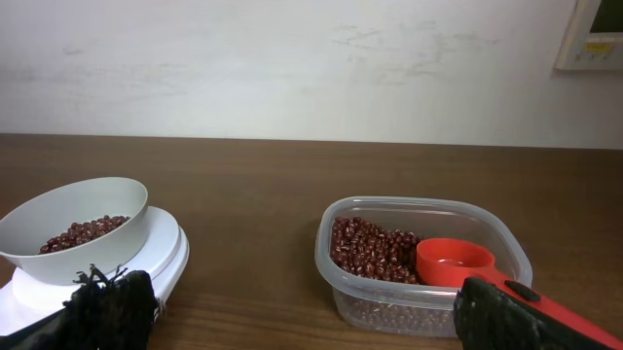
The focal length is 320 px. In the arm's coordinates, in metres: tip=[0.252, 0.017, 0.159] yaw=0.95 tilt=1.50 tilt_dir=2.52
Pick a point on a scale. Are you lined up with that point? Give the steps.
Scale: at (33, 297)
Going straight down, the gripper lands: below the picture
Error right in the picture ≈ -0.233 m
Error up in the picture ≈ 0.110 m
Picture right, in the arm's axes = (cos(yaw), sin(yaw)) = (cos(0.95), sin(0.95)) = (0.582, 0.813)
Picture up, in the arm's axes = (-sin(yaw), cos(yaw)) = (-0.813, 0.582)
Move = error right * picture right + error up * picture up = -0.233 * (0.582, 0.813) + 0.110 * (-0.813, 0.582) = (-0.225, -0.125) m
New position = tip + move = (0.252, 0.017) + (-0.225, -0.125) = (0.027, -0.108) m
Length of the move = sqrt((-0.225)^2 + (-0.125)^2) = 0.257 m
Lined up (within 0.02 m)? 0.257 >= 0.02, so no
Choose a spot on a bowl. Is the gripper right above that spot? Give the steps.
Bowl: at (88, 199)
Going straight down, the gripper lands: below the picture
Error right in the picture ≈ -0.241 m
Error up in the picture ≈ 0.214 m
Picture right, in the arm's axes = (cos(yaw), sin(yaw)) = (cos(0.95), sin(0.95)) = (0.582, 0.813)
Picture up, in the arm's axes = (-sin(yaw), cos(yaw)) = (-0.813, 0.582)
Move = error right * picture right + error up * picture up = -0.241 * (0.582, 0.813) + 0.214 * (-0.813, 0.582) = (-0.314, -0.071) m
New position = tip + move = (0.252, 0.017) + (-0.314, -0.071) = (-0.062, -0.054) m
Length of the move = sqrt((-0.314)^2 + (-0.071)^2) = 0.322 m
Lined up (within 0.02 m)? 0.322 >= 0.02, so no
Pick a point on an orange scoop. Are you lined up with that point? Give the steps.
Orange scoop: at (459, 257)
Going straight down, the gripper lands: below the picture
Error right in the picture ≈ 0.127 m
Error up in the picture ≈ 0.142 m
Picture right, in the arm's axes = (cos(yaw), sin(yaw)) = (cos(0.95), sin(0.95)) = (0.582, 0.813)
Picture up, in the arm's axes = (-sin(yaw), cos(yaw)) = (-0.813, 0.582)
Move = error right * picture right + error up * picture up = 0.127 * (0.582, 0.813) + 0.142 * (-0.813, 0.582) = (-0.042, 0.186) m
New position = tip + move = (0.252, 0.017) + (-0.042, 0.186) = (0.210, 0.203) m
Length of the move = sqrt((-0.042)^2 + 0.186^2) = 0.191 m
Lined up (within 0.02 m)? 0.191 >= 0.02, so no
